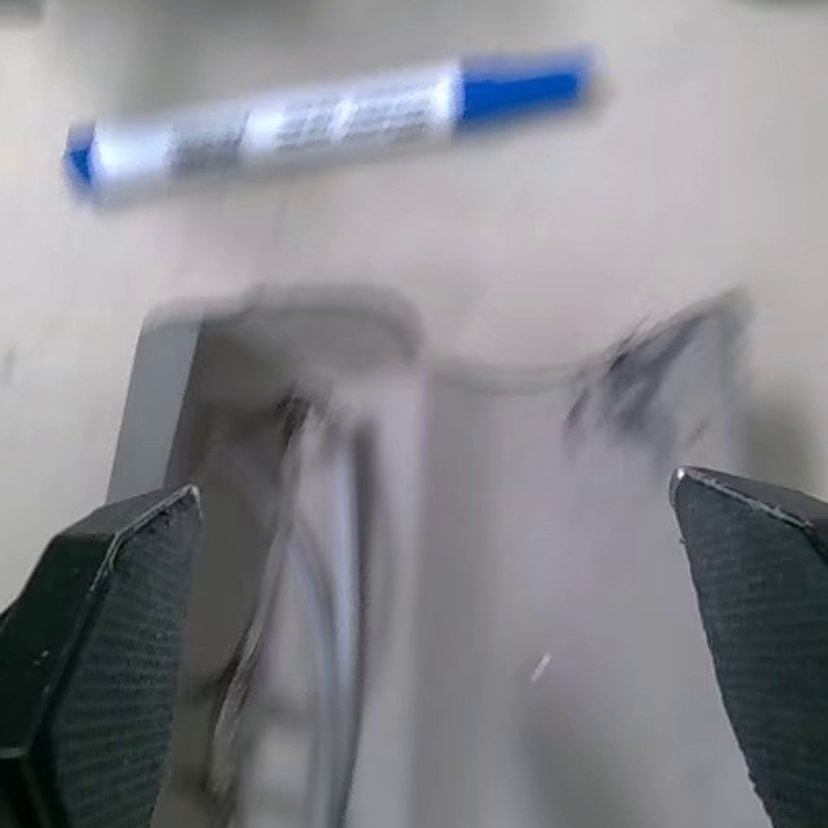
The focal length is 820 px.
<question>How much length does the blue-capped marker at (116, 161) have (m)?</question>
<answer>I'd say 0.126 m.</answer>
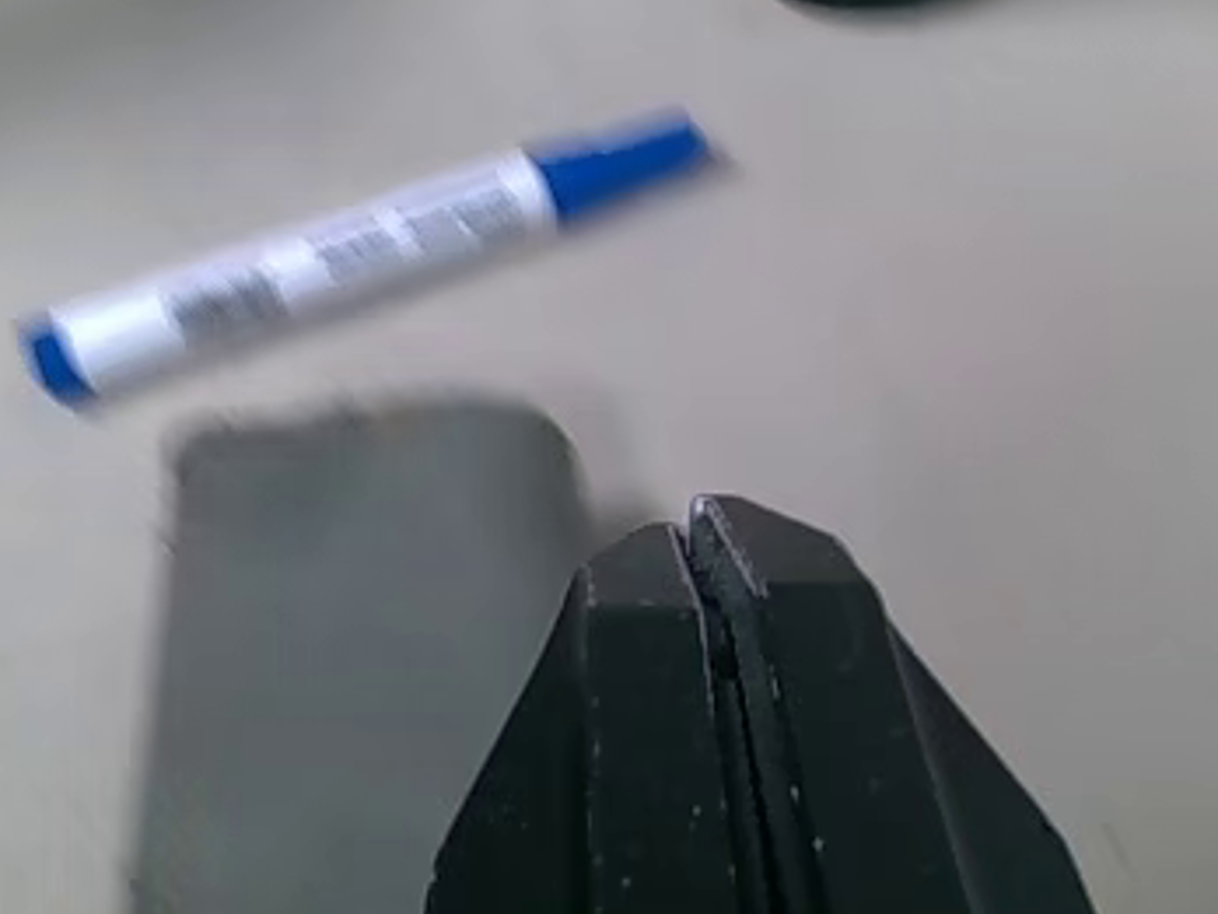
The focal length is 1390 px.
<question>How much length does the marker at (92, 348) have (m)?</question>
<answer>I'd say 0.124 m.</answer>
